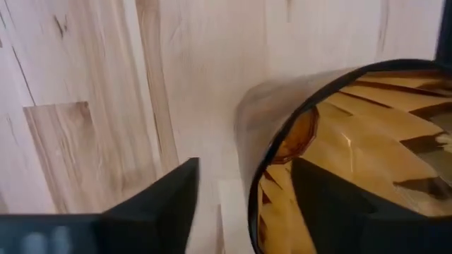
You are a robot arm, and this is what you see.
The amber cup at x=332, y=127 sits two inches from the gripper's fingertips.
